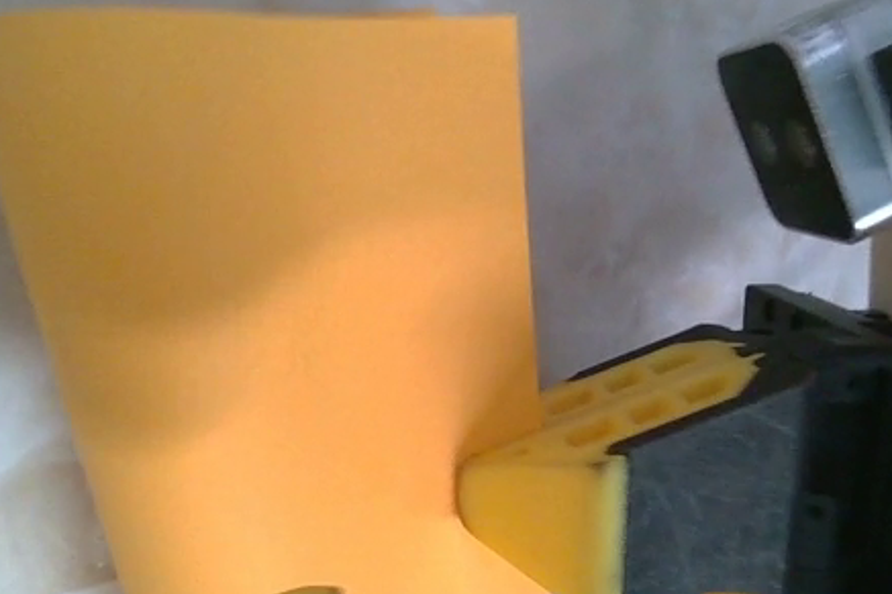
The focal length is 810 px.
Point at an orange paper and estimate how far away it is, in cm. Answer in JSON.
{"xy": [268, 209], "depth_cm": 12.5}
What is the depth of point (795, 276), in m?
0.313
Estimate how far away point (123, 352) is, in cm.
12.0
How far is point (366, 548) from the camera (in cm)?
15.0
